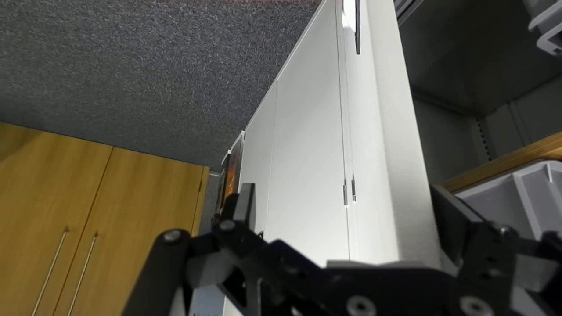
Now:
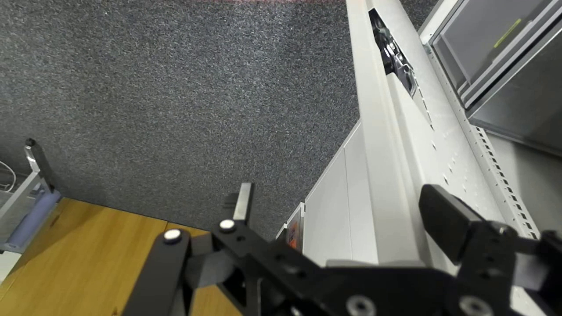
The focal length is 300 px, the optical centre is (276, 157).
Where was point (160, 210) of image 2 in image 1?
[103, 135]
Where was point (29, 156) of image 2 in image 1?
out of view
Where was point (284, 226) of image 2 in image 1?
[228, 152]
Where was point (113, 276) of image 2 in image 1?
[61, 197]
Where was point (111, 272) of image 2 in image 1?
[59, 194]
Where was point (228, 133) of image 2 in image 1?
[161, 60]
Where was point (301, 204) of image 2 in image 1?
[242, 132]
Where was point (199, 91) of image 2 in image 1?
[123, 14]
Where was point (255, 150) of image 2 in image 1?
[191, 79]
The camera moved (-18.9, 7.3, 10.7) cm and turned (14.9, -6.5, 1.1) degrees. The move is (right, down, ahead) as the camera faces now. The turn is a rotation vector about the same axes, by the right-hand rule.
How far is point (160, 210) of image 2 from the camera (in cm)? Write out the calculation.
Same point in image 1: (103, 135)
Lens distortion: small
Without the rotation = (103, 135) rotated by (-14.9, 6.5, -1.1) degrees = (144, 216)
Disparity in x = 144 − 160 = -16 px
Pixels from centre = 144 − 276 = -132 px
Depth = (focal length × move right − pixels from centre × move ahead) / disparity = (300 × (-18.9) − (-132) × 10.7) / (-16) = (-5670 − (-1412.4)) / (-16) = -4257.6 / (-16) = 266.1 cm
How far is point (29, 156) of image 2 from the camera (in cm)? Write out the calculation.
Same point in image 1: out of view, so can't triangulate
Depth ≈ 216.6 cm
